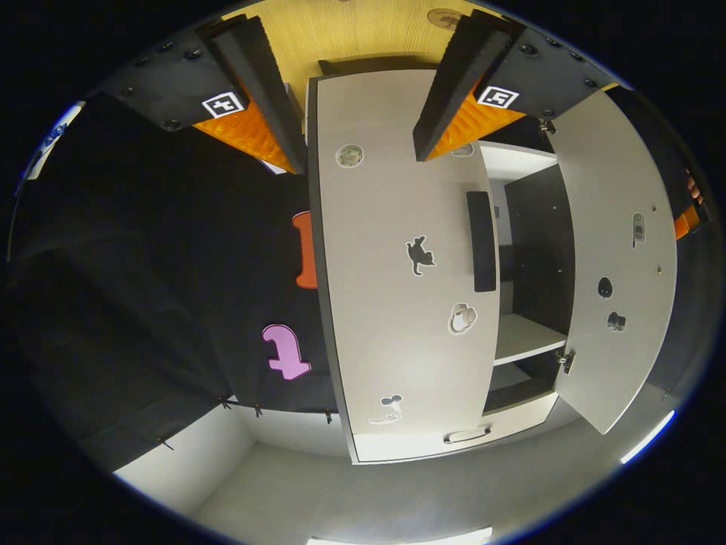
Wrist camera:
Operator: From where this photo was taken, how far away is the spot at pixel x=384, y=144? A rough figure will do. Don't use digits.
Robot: Three hundred twenty-three millimetres.
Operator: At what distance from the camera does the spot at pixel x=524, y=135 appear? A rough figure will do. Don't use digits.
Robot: Four hundred fifty-one millimetres.
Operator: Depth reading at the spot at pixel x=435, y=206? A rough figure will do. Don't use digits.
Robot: Three hundred thirty millimetres.
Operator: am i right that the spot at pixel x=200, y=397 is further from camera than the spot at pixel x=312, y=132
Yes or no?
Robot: Yes.
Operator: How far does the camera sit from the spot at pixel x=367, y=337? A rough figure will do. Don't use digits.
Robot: Three hundred sixty-one millimetres.
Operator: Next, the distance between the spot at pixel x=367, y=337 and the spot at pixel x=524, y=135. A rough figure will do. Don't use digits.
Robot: Six hundred ninety-five millimetres.
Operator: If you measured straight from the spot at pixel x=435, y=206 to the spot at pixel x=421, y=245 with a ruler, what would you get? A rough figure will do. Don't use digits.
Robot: Seventy millimetres.
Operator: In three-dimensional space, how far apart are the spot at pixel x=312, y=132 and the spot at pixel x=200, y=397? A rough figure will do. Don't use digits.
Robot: One thousand two hundred sixty-eight millimetres.
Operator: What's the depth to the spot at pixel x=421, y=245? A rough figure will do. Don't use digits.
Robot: Three hundred thirty-eight millimetres.
